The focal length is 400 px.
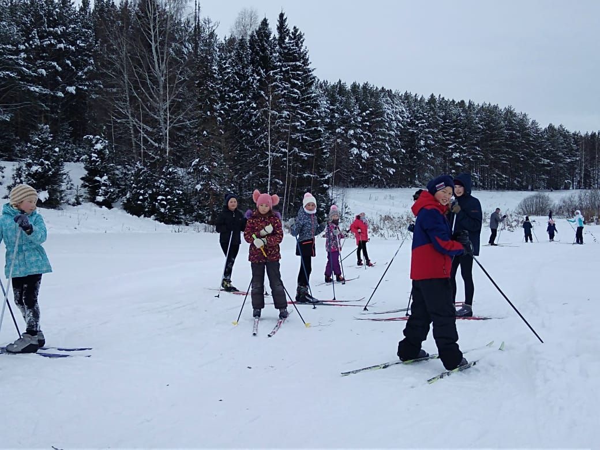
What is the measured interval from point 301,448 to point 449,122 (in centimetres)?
5161

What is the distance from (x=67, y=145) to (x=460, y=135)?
41.9 meters

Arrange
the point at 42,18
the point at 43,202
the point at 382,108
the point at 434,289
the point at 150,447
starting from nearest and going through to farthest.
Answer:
1. the point at 150,447
2. the point at 434,289
3. the point at 43,202
4. the point at 42,18
5. the point at 382,108

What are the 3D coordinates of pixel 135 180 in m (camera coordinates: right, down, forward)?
(-8.88, -2.42, 21.73)

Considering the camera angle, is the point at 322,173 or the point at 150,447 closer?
the point at 150,447

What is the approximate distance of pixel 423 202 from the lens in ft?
12.7

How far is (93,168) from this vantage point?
21.3m

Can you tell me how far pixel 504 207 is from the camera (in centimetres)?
3997

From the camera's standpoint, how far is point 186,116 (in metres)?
25.3

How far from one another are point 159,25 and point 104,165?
9318 mm

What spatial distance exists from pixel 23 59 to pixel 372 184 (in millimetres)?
35793

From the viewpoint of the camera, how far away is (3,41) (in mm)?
22359

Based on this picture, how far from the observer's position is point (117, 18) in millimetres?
25188

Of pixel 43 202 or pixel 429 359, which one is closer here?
pixel 429 359

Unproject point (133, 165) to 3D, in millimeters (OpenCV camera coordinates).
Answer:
(-9824, -3525, 23703)

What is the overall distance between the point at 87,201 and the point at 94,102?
8.53m

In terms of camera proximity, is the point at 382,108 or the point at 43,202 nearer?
the point at 43,202

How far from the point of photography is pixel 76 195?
20.2m

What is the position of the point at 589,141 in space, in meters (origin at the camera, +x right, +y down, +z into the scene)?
(49.71, -14.32, 69.00)

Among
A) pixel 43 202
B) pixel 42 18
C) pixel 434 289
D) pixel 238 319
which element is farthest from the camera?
pixel 42 18

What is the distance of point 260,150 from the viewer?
27.1m

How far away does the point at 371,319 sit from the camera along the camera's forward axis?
595 centimetres

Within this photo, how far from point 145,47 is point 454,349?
26.0m
